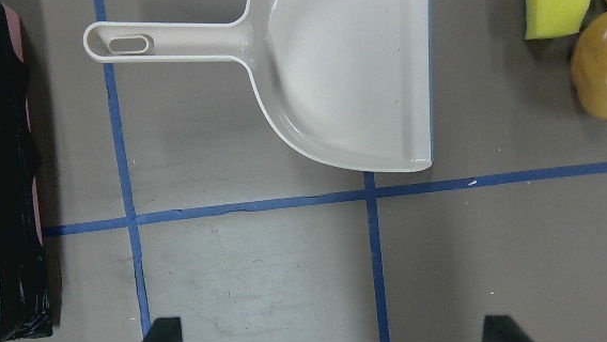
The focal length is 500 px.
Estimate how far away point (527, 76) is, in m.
0.468
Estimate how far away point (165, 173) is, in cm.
49.4
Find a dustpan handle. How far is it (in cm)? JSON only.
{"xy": [111, 41], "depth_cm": 39.5}
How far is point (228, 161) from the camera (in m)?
0.489
